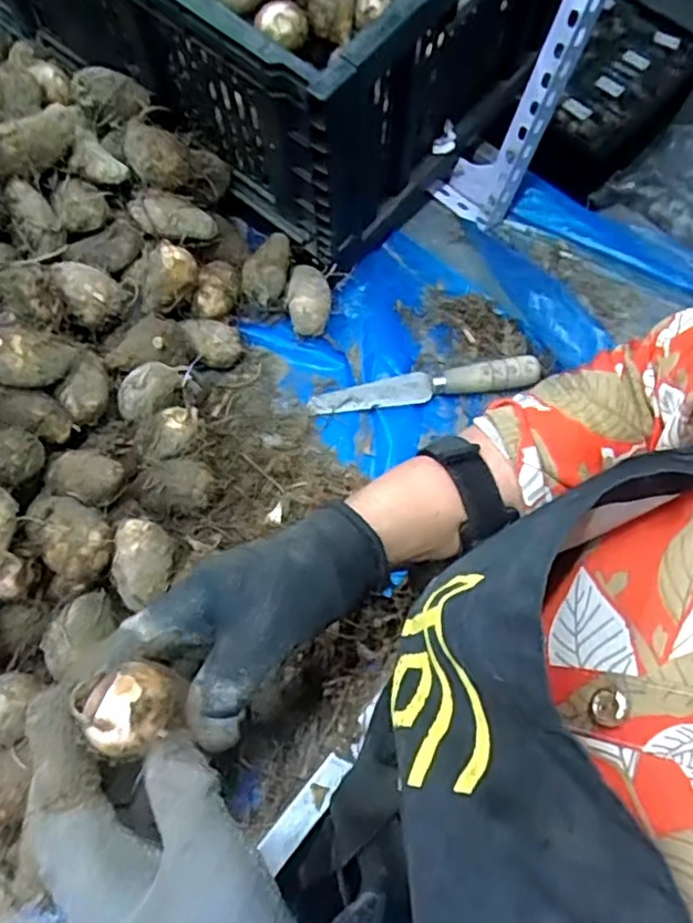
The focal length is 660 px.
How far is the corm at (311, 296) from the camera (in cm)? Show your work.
Edge pixels: (308, 265), (308, 337)
Real span ≈ 6.3 cm
Apparent span = 337 - 265 = 72 px
Distance from the camera = focal length × real span / apparent span = 660 × 6.3 / 72 = 57.8 cm
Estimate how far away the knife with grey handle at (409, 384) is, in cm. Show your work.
Edge pixels: (307, 405), (541, 369)
Real span ≈ 20.1 cm
Apparent span = √((541 - 307)² + (405 - 369)²) = 237 px
Distance from the camera = focal length × real span / apparent span = 660 × 20.1 / 237 = 56.0 cm
